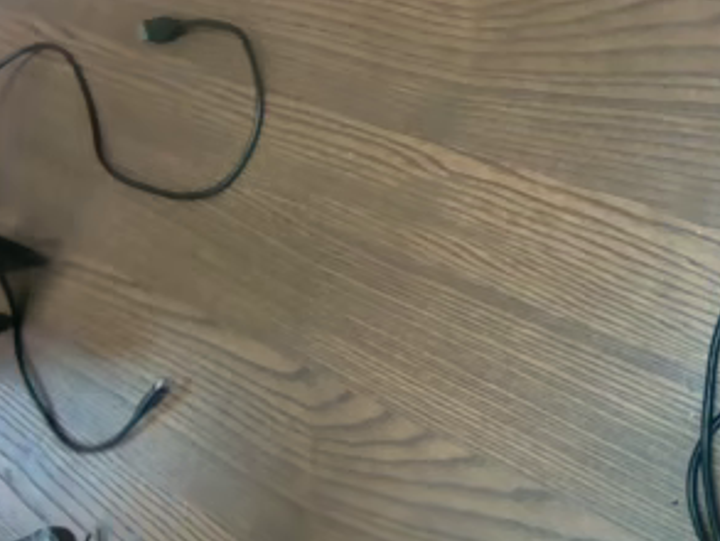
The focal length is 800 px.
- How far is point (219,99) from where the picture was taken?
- 60.5 cm or so.
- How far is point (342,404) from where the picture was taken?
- 50.6 cm or so.
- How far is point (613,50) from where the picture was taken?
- 44.0 cm or so.
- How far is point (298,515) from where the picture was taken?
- 51.3 cm or so.
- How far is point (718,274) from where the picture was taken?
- 38.9 cm or so.
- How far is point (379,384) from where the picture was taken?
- 49.3 cm or so.
